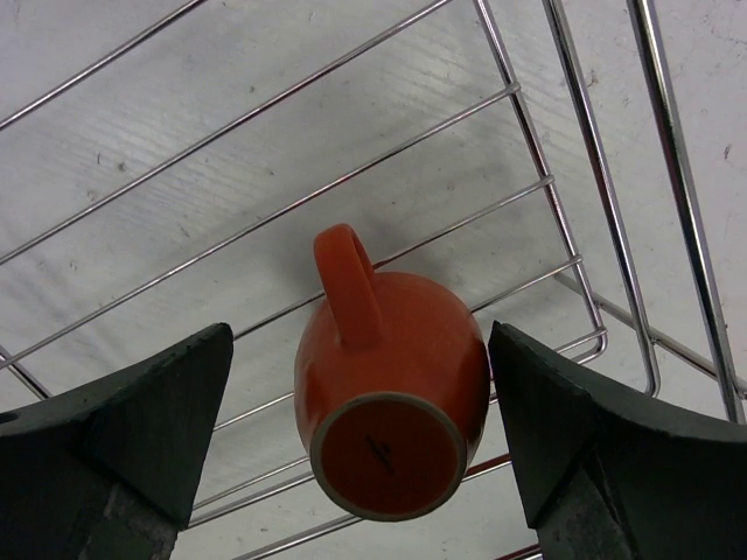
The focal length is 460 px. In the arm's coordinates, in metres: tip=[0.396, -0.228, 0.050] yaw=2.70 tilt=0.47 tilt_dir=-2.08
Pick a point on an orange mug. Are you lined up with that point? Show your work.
Orange mug: at (392, 370)
Spot straight below the gripper: (355, 358)
Error right in the picture ≈ 0.009 m
Error up in the picture ≈ 0.018 m (as if seen from straight overhead; perspective puts the point's pixel below the landing spot)
Picture right, in the arm's axes = (cos(yaw), sin(yaw)) = (cos(2.70), sin(2.70)) = (-0.904, 0.427)
Picture up, in the arm's axes = (-sin(yaw), cos(yaw)) = (-0.427, -0.904)
Move = error right · picture right + error up · picture up = 0.009 · (-0.904, 0.427) + 0.018 · (-0.427, -0.904) = (-0.016, -0.012) m
Goal = tip + move = (0.396, -0.228) + (-0.016, -0.012) = (0.380, -0.240) m
Length of the move = √((-0.016)² + (-0.012)²) = 0.02000 m
Lined up (within 0.02 m)? 0.02000 ≥ 0.02, so no
